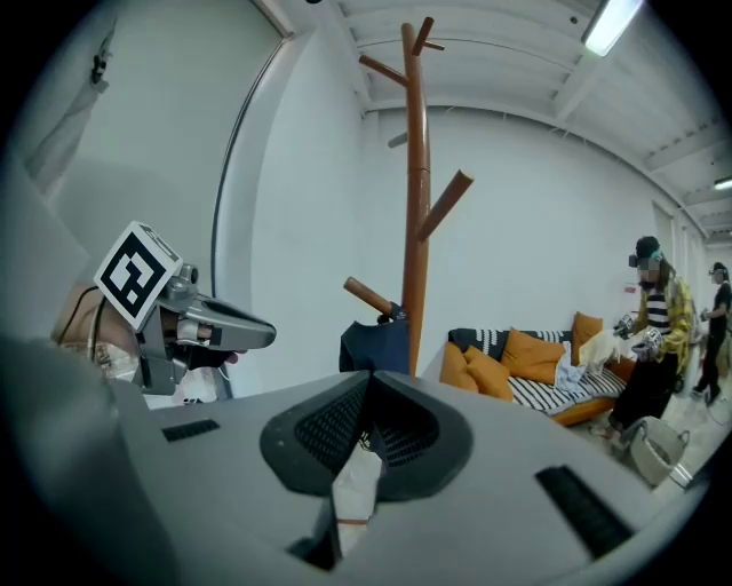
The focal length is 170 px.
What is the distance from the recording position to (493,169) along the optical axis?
115.2 centimetres

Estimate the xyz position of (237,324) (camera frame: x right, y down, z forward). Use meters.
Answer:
(-0.127, 0.034, 0.140)

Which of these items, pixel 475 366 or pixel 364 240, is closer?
pixel 475 366

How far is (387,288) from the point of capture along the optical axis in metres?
1.49

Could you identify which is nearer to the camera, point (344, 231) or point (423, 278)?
point (423, 278)

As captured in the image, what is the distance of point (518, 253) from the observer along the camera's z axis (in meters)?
1.17

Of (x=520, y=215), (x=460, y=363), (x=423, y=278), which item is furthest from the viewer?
(x=520, y=215)

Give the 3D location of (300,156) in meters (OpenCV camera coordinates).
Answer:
(-0.316, -0.602, 0.640)

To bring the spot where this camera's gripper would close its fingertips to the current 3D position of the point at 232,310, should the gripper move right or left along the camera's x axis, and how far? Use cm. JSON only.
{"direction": "left", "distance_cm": 16.0}

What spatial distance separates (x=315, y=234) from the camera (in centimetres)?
84.4

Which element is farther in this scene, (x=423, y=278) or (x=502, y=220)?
(x=502, y=220)

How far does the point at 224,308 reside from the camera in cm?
17.2

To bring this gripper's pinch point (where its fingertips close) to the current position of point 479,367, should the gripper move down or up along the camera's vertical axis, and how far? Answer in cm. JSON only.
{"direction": "down", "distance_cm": 40.0}

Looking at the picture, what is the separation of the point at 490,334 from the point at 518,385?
18.08 inches

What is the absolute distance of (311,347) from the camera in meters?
0.87

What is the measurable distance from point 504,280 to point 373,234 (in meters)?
1.20

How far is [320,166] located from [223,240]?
63.5cm

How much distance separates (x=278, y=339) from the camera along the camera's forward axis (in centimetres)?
62.7

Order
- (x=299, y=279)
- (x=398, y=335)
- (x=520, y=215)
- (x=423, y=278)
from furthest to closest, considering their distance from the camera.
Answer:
1. (x=520, y=215)
2. (x=299, y=279)
3. (x=423, y=278)
4. (x=398, y=335)

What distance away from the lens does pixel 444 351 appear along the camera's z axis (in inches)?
53.88

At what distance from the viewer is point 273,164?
0.51 m

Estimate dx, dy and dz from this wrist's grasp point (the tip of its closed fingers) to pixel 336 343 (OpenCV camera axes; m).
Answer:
(-0.227, 0.341, 1.074)

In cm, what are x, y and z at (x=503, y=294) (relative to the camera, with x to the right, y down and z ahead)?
(112.5, 5.2, 123.6)

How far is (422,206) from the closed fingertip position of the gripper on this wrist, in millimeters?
199

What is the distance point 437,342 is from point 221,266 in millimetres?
1564

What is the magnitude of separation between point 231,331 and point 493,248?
163.7cm

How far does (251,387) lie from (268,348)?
0.20 meters
